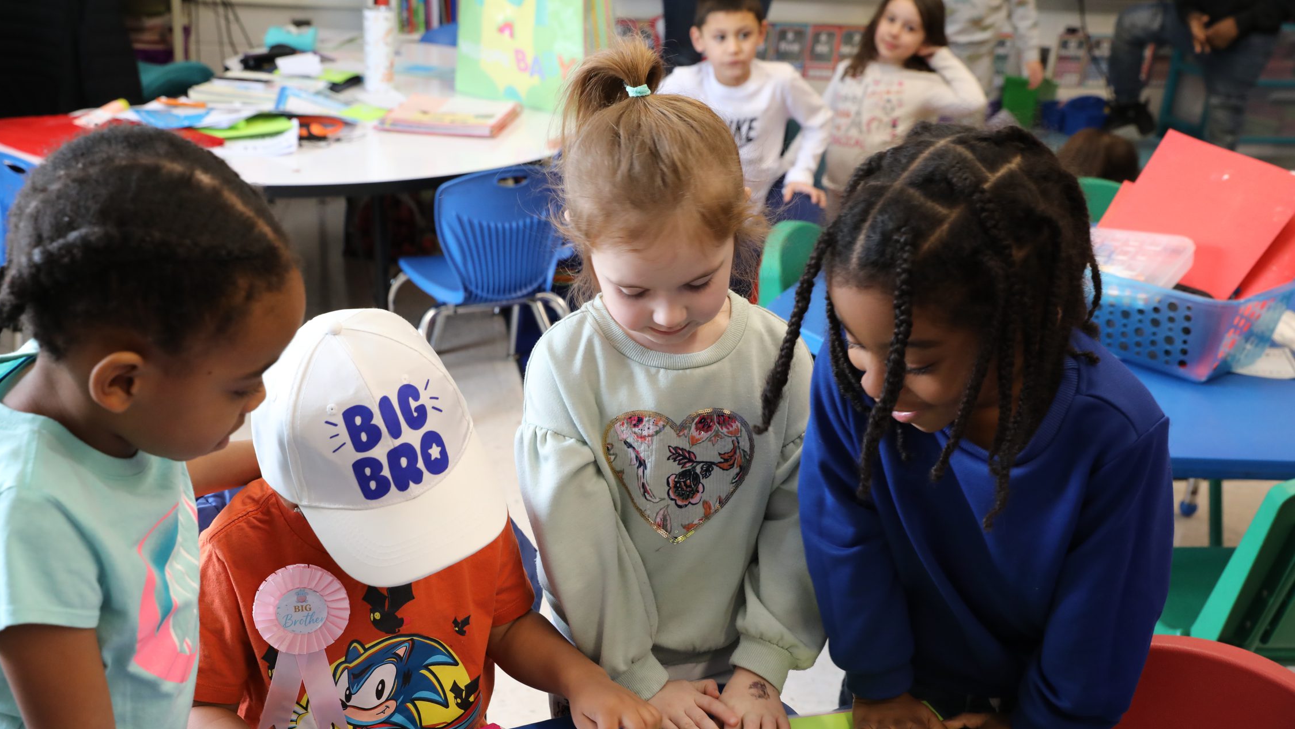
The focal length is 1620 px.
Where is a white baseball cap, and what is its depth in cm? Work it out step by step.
Position in the image: (377, 447)
Endpoints: (304, 326), (448, 566)
Apparent size = √((448 - 304)² + (566 - 326)²) = 280 px
Actual size ≈ 20.4 cm
Distance = focal length · actual size / apparent size = 1620 · 20.4 / 280 = 118.0 cm
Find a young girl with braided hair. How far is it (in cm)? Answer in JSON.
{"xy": [669, 423], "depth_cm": 133.1}
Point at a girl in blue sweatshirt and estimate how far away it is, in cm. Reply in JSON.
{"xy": [975, 465], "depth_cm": 116.4}
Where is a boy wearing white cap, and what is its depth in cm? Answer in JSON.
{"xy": [366, 594], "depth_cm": 128.2}
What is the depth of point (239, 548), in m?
1.24
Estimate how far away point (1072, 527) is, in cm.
114.1
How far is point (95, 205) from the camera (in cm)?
88.8
